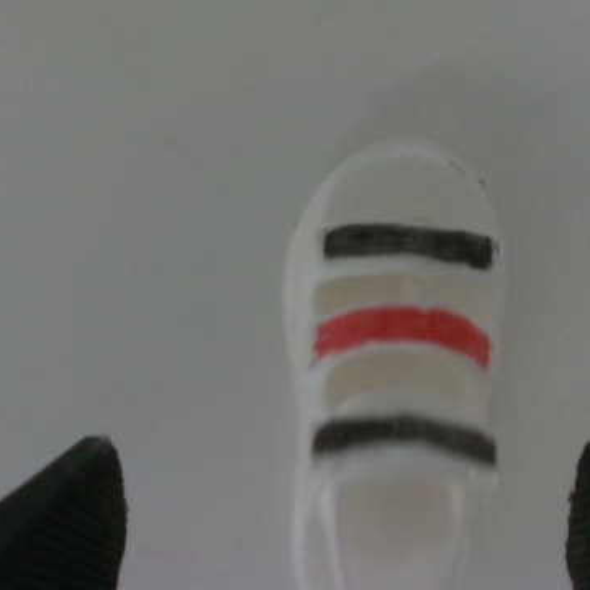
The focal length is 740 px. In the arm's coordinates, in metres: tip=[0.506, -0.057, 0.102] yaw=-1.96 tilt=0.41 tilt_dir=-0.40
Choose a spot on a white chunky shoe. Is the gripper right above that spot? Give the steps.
White chunky shoe: at (394, 289)
Where the gripper would land: (332, 454)
Gap right in the image ≈ 0.014 m
Gap up in the image ≈ 0.037 m
Image right, in the arm's axes = (cos(yaw), sin(yaw)) = (cos(-1.96), sin(-1.96)) = (-0.379, -0.925)
Image up, in the arm's axes = (-sin(yaw), cos(yaw)) = (0.925, -0.379)
Move = gap right × image right + gap up × image up = 0.014 × (-0.379, -0.925) + 0.037 × (0.925, -0.379) = (0.029, -0.027) m
Goal = tip + move = (0.506, -0.057) + (0.029, -0.027) = (0.535, -0.084) m
Length of the move = √(0.029² + (-0.027)²) = 0.040 m
Lined up (within 0.02 m)? 0.040 ≥ 0.02, so no
